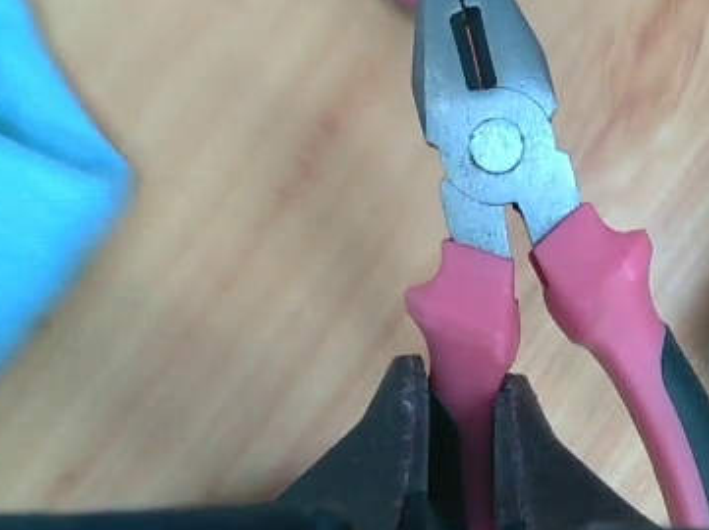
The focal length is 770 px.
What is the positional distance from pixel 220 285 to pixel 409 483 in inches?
7.14

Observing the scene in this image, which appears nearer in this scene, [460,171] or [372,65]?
[460,171]

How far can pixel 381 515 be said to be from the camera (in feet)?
0.256

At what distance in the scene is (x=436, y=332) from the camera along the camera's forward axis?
0.428ft

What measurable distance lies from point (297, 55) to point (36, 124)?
8.4 cm

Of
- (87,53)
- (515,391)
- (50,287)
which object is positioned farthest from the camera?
(87,53)

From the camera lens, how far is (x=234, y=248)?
263 mm

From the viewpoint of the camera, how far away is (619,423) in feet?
0.811

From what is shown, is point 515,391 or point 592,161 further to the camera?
point 592,161

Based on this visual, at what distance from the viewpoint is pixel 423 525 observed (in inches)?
3.93

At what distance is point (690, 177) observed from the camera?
9.78 inches

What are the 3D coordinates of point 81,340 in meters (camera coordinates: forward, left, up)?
(0.266, 0.088, -0.025)

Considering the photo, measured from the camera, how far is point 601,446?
0.813ft

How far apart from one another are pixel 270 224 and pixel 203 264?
0.084 feet

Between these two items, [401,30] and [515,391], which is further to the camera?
[401,30]

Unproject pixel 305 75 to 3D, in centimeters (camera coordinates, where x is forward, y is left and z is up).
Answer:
(26.3, 1.6, 6.3)

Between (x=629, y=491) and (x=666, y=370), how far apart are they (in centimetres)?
14.1

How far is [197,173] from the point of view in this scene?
0.265 metres

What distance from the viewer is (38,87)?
10.24 inches

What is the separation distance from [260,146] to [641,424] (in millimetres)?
172

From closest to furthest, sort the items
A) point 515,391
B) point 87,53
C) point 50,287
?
1. point 515,391
2. point 50,287
3. point 87,53

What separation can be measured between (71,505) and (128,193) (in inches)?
4.10

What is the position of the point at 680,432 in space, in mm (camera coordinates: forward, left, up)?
(124, -56, -29)
